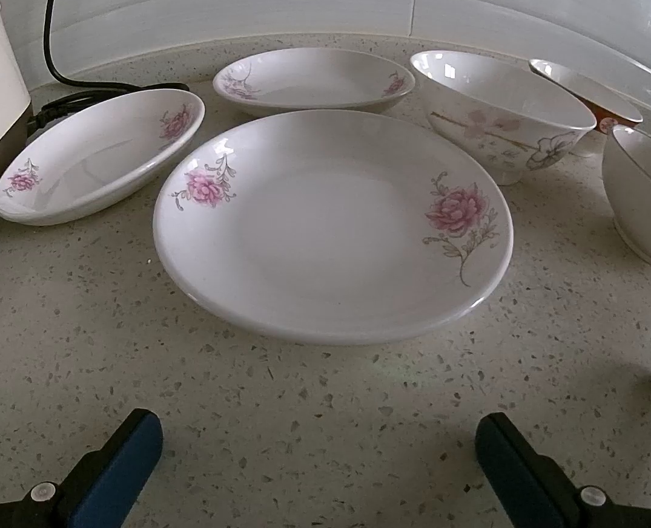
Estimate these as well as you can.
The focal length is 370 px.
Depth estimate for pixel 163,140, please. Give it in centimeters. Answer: Around 23 centimeters
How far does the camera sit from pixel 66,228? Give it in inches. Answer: Around 7 inches
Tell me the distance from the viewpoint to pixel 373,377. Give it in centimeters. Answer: Around 12 centimeters
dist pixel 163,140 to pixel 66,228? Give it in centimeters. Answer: Around 9 centimeters
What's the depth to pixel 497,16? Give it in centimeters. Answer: Around 29 centimeters
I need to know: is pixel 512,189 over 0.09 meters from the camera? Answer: Yes
